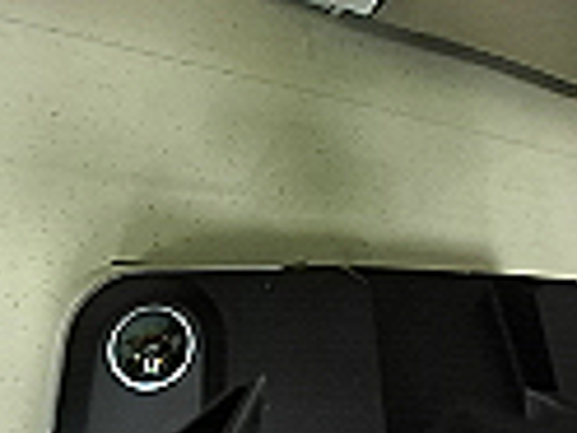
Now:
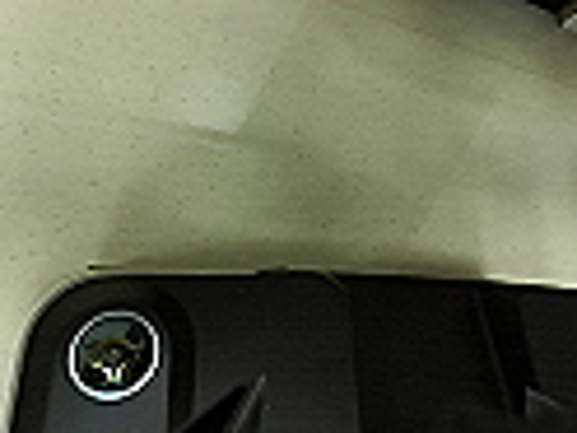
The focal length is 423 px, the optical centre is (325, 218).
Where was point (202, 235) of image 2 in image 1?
[219, 226]
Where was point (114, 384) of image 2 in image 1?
[151, 374]
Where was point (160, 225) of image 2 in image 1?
[178, 216]
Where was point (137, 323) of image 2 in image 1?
[172, 318]
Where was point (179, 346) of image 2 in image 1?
[211, 340]
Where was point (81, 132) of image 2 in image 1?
[99, 124]
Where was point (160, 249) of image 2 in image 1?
[178, 240]
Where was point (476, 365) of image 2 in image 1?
[494, 357]
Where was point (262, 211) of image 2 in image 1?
[278, 202]
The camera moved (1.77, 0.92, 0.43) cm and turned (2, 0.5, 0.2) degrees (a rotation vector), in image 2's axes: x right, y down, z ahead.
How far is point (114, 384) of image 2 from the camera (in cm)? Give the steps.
In image 1: (151, 374)
Lens distortion: small
With the camera's turn undone = (151, 374) rotated by (-2, -0.5, -0.2) degrees = (145, 392)
Parallax in x = 145 - 114 = 31 px
Pixels from centre = 145 - 325 = -180 px
Depth = (focal length * move right - pixels from centre * move ahead) / parallax = (423 * 1.77 - (-180) * 0.43) / 31 = (748.71 - (-77.4)) / 31 = 826.11 / 31 = 26.6 cm
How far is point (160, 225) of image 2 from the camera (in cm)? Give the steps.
In image 1: (178, 216)
Lens distortion: small
With the camera's turn undone = (178, 216) rotated by (-2, -0.5, -0.2) degrees = (174, 231)
Parallax in x = 174 - 160 = 14 px
Pixels from centre = 174 - 325 = -151 px
Depth = (focal length * move right - pixels from centre * move ahead) / parallax = (423 * 1.77 - (-151) * 0.43) / 14 = (748.71 - (-64.93)) / 14 = 813.64 / 14 = 58.1 cm
